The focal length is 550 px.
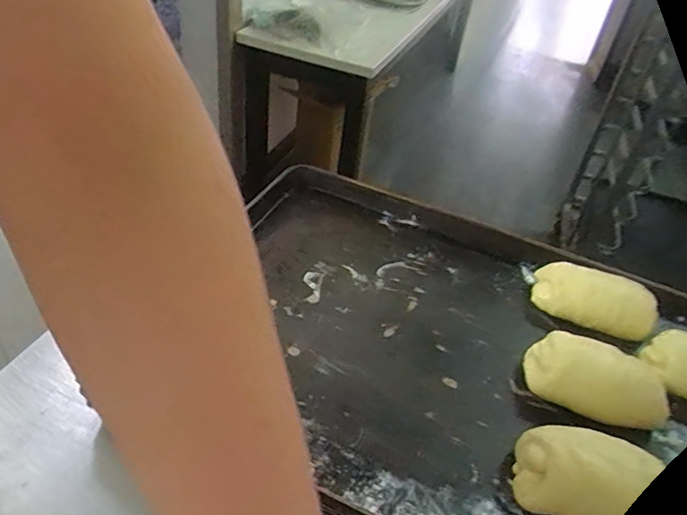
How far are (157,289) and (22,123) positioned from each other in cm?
7.6

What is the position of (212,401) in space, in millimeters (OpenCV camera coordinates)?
(-53, 58, 222)

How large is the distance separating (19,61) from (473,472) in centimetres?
41.0

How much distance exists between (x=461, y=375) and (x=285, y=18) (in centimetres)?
143.9

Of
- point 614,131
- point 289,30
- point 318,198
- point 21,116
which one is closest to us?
point 21,116

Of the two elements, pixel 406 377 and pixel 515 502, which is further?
pixel 406 377

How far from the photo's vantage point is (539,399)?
0.511m

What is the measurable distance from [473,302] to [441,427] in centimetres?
17.8

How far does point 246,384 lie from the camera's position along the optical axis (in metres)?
0.228

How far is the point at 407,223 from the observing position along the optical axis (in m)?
0.703

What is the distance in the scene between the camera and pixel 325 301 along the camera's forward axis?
0.578 m

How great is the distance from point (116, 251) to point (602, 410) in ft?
1.473

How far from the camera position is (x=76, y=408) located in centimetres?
47.7

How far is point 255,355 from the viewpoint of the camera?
0.774 feet

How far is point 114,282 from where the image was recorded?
214 mm

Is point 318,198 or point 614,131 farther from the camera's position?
point 614,131

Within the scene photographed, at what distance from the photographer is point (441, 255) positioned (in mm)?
664

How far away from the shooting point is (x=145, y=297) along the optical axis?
219 mm

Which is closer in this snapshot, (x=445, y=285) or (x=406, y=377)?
(x=406, y=377)

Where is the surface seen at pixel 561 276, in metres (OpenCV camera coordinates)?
(0.244, 0.022, 0.615)

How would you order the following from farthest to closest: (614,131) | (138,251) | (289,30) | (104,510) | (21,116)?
(614,131) > (289,30) > (104,510) > (138,251) > (21,116)

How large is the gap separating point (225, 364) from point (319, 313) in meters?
0.334

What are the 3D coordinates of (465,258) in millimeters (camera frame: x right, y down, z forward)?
(148, 2, 666)
